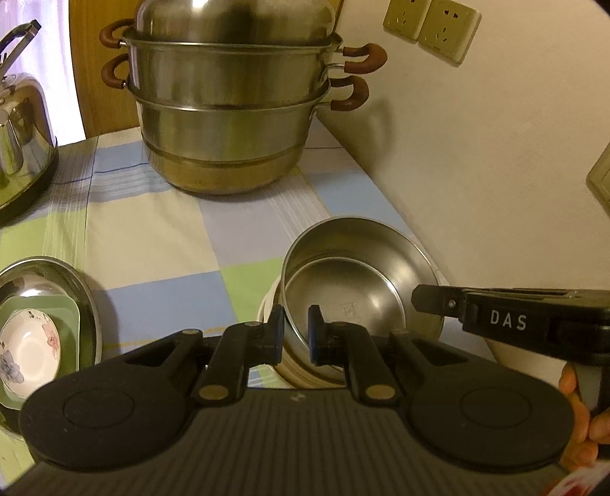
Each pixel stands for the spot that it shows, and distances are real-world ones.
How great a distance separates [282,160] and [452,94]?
0.252 metres

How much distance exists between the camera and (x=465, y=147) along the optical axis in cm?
30.8

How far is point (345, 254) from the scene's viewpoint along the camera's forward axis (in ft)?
0.697

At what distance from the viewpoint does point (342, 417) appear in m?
0.052

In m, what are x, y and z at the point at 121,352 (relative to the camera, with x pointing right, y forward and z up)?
(-0.175, 0.228, -0.110)

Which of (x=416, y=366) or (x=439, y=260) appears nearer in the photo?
(x=416, y=366)

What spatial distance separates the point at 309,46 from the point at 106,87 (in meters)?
0.380

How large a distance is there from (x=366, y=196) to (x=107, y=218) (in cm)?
38.9

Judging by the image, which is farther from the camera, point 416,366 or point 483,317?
point 483,317

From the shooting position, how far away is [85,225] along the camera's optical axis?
0.307 metres

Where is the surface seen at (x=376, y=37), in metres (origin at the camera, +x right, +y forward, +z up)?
(0.135, 0.382, 0.351)

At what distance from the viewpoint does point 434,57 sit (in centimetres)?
30.2

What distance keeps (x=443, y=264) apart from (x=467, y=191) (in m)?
0.116

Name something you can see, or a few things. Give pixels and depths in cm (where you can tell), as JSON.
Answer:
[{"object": "wall", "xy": [477, 172], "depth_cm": 30.1}, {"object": "steel kettle", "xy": [19, 134]}, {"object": "flowered bowl", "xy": [27, 347]}, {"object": "steel basin", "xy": [88, 301], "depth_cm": 22.6}, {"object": "cream bowl", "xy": [267, 307]}, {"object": "stainless steel bowl", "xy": [355, 290], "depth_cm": 20.8}]

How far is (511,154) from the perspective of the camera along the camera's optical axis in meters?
0.250

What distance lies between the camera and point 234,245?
339 mm

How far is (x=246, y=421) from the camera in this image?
50mm

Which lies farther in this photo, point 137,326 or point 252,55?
point 137,326
